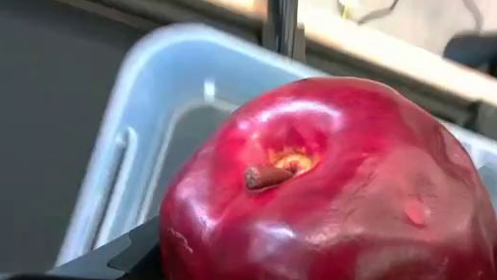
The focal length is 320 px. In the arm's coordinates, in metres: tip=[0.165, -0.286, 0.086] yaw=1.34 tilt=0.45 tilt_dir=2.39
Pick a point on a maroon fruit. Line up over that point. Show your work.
Maroon fruit: pixel (330, 206)
Spot straight below the gripper: (322, 212)
Error right in the image ≈ -0.015 m, ignoring height (the point only appears right of the landing spot because of the viewpoint)
Error up in the image ≈ 0.008 m
Image right, in the arm's axes = (cos(yaw), sin(yaw)) = (cos(1.34), sin(1.34)) = (0.229, 0.973)
Image up, in the arm's axes = (-sin(yaw), cos(yaw)) = (-0.973, 0.229)
Move = error right × image right + error up × image up = -0.015 × (0.229, 0.973) + 0.008 × (-0.973, 0.229) = (-0.011, -0.013) m
Target = tip + move = (0.165, -0.286) + (-0.011, -0.013) = (0.154, -0.299) m
Distance to move = √((-0.011)² + (-0.013)²) = 0.017 m
Lined up before moving (within 0.02 m)? 0.017 < 0.02, so yes
